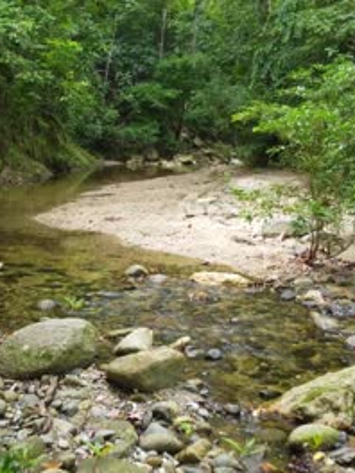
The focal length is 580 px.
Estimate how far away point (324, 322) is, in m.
5.951
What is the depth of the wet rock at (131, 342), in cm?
500.4
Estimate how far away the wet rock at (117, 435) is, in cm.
352.6
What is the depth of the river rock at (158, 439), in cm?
346.1
